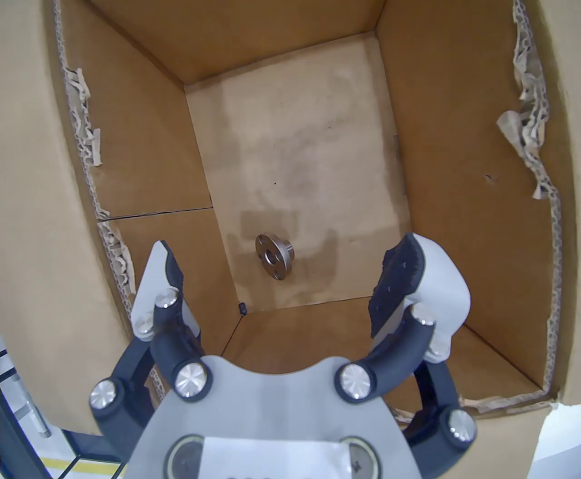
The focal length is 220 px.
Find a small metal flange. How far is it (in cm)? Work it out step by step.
Location: (273, 255)
Edge pixels: (266, 234), (287, 276)
Size in pixels = √((287 − 266)² + (276 − 234)²) = 47 px
Actual size ≈ 5.0 cm
Depth = focal length × actual size / size in pixels = 220 × 5.0 / 47 = 23.4 cm
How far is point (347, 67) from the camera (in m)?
0.22
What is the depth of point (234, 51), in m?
0.20
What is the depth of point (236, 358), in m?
0.20
